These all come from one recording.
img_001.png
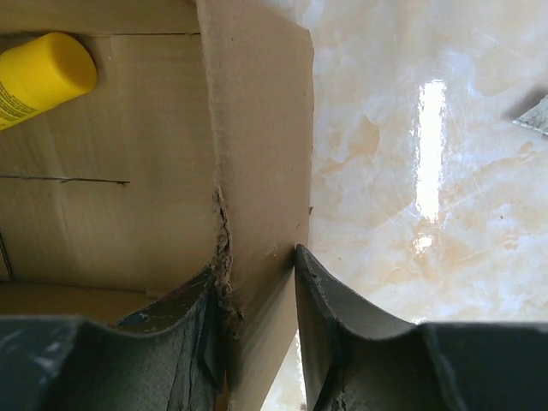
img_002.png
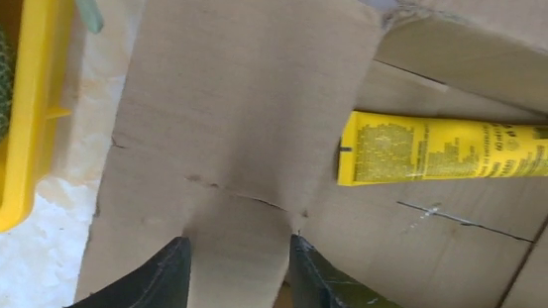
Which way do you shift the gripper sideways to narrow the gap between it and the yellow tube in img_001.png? left
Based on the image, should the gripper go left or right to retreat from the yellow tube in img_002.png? left
